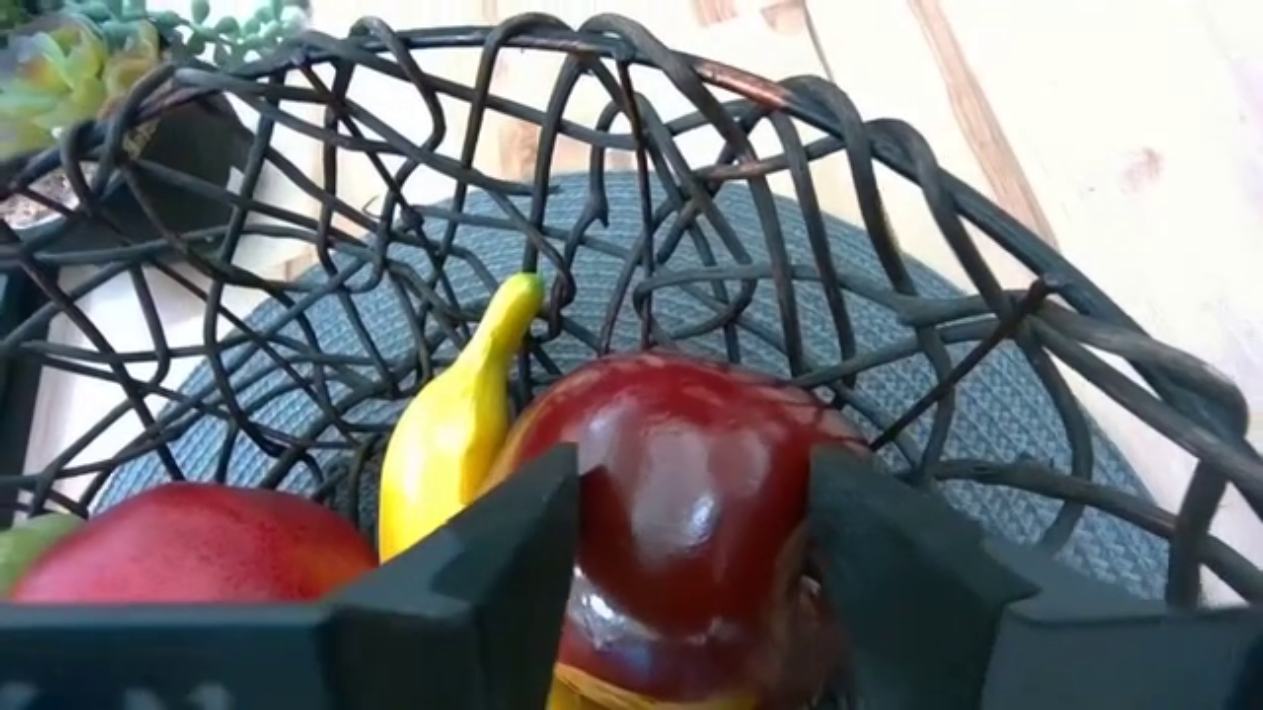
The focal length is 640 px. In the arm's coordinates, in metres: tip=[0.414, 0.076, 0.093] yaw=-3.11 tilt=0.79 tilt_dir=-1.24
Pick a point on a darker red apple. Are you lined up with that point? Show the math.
Darker red apple: at (681, 454)
Going straight down, the gripper lands at: (696, 472)
Gap right in the picture ~ 0.000 m
Gap up in the picture ~ 0.000 m
Picture right, in the arm's axes = (cos(yaw), sin(yaw)) = (cos(-3.11), sin(-3.11)) = (-1.000, -0.032)
Picture up, in the arm's axes = (-sin(yaw), cos(yaw)) = (0.032, -1.000)
Move = gap right * picture right + gap up * picture up = 0.000 * (-1.000, -0.032) + 0.000 * (0.032, -1.000) = (0.000, 0.000) m
Goal = tip + move = (0.414, 0.076) + (0.000, 0.000) = (0.414, 0.076) m
Length of the move = sqrt(0.000**2 + 0.000**2) = 0.000 m
Lined up (within 0.02 m)? 0.000 < 0.02, so yes
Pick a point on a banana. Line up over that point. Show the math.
Banana: at (450, 423)
Going straight down, the gripper lands at: (696, 472)
Gap right in the picture ~ -0.051 m
Gap up in the picture ~ 0.014 m
Picture right, in the arm's axes = (cos(yaw), sin(yaw)) = (cos(-3.11), sin(-3.11)) = (-1.000, -0.032)
Picture up, in the arm's axes = (-sin(yaw), cos(yaw)) = (0.032, -1.000)
Move = gap right * picture right + gap up * picture up = -0.051 * (-1.000, -0.032) + 0.014 * (0.032, -1.000) = (0.051, -0.012) m
Goal = tip + move = (0.414, 0.076) + (0.051, -0.012) = (0.465, 0.064) m
Length of the move = sqrt(0.051**2 + (-0.012)**2) = 0.052 m
Already lined up (within 0.02 m)? 0.052 >= 0.02, so no
